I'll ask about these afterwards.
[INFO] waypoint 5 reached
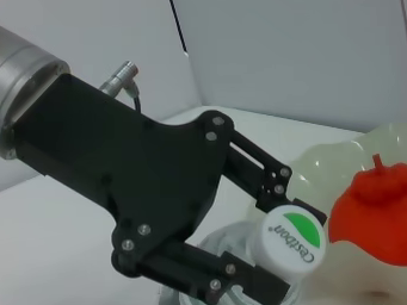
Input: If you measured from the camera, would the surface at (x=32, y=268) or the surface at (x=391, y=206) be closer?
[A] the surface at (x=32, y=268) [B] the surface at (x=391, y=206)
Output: B
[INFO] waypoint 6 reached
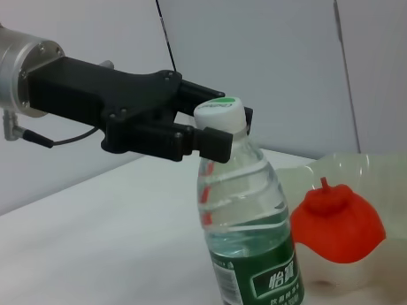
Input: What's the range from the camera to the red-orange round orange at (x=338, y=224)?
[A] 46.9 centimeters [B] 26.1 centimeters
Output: A
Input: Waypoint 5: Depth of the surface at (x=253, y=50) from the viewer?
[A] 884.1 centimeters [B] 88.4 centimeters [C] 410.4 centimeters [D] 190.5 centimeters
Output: B
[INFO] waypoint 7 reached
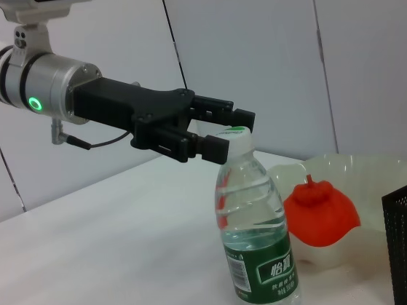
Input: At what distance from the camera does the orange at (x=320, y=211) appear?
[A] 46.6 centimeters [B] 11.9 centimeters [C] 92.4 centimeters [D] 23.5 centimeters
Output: A
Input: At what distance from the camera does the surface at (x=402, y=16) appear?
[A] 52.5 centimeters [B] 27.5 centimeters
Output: A
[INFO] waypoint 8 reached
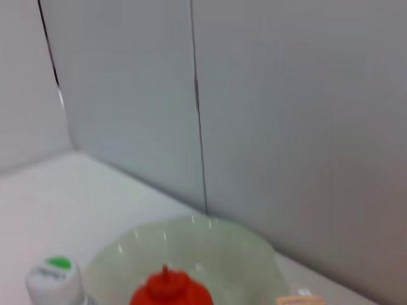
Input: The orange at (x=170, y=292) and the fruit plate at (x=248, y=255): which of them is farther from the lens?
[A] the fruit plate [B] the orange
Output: A
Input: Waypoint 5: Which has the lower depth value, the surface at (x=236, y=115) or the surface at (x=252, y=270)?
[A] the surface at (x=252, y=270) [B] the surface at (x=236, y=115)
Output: A
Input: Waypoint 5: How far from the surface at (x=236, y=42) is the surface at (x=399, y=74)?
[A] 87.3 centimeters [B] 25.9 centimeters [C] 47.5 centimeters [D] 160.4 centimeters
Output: B
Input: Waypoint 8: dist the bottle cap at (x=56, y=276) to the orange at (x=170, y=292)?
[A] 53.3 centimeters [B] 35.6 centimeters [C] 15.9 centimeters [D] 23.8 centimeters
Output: C
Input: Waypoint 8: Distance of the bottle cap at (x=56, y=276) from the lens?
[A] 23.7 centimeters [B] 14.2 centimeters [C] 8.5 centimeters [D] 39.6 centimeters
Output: A
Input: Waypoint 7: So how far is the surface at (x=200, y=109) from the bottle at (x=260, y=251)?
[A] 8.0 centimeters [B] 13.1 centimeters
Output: B
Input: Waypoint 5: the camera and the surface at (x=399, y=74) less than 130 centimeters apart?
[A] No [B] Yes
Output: B
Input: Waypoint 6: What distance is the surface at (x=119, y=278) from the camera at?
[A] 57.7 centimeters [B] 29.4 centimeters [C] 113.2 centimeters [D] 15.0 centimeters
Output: A
